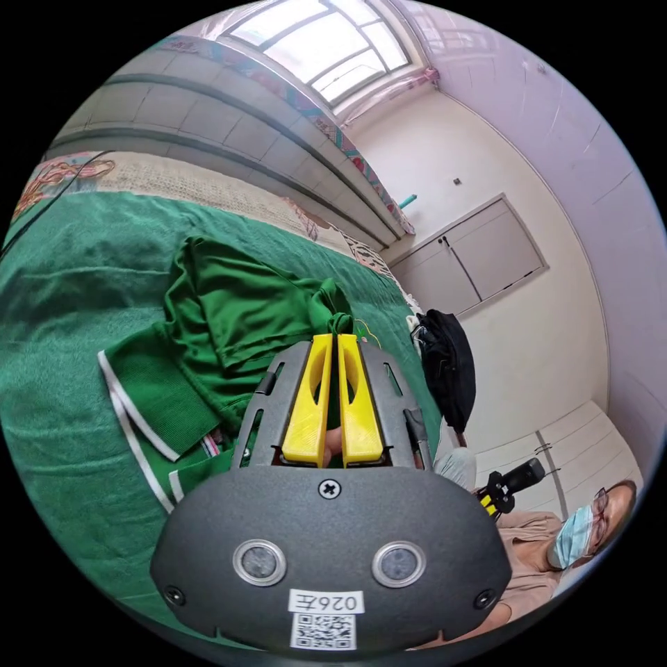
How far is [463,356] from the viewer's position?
0.962 meters

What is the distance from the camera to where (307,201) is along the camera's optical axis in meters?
1.306

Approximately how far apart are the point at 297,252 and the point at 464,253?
2858mm

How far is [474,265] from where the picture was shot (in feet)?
7.435

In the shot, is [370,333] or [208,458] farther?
[370,333]

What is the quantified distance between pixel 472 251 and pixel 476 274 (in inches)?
13.26

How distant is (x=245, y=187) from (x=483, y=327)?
10.407 feet

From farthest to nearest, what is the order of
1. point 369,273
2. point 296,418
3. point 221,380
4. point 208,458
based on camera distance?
point 369,273
point 221,380
point 208,458
point 296,418

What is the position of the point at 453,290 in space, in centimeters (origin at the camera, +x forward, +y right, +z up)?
(253.3, 174.4, 74.3)

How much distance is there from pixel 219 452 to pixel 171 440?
5.6 centimetres

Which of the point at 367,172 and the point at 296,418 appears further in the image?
the point at 367,172

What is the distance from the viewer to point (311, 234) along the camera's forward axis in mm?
663

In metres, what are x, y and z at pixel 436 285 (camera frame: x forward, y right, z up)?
(2.639, 1.518, 0.826)

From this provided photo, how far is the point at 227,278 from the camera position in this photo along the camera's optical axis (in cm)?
28.0

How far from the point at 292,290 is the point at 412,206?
308.7 cm

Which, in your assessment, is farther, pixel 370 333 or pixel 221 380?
pixel 370 333

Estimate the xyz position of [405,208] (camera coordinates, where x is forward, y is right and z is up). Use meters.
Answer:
(2.499, 1.078, 2.035)

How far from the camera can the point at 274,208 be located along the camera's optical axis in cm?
54.6

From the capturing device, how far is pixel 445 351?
0.884 meters

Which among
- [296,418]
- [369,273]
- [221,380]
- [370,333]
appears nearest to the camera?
[296,418]

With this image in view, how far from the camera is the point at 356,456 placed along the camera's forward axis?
0.206 feet

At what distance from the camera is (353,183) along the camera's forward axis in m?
1.275

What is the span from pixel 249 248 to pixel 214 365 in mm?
251
